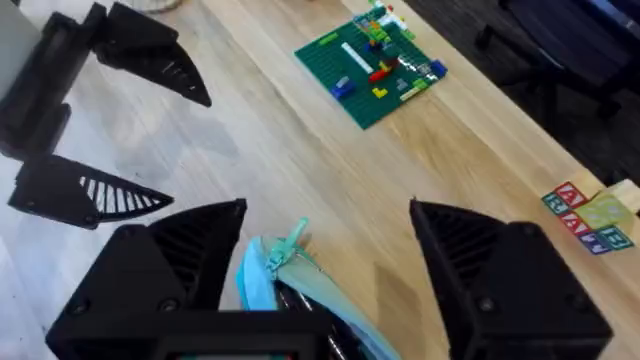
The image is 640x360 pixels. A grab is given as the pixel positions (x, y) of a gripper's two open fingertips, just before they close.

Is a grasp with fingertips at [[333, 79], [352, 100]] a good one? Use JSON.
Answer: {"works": true}

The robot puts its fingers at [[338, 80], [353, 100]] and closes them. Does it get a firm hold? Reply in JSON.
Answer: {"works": true}

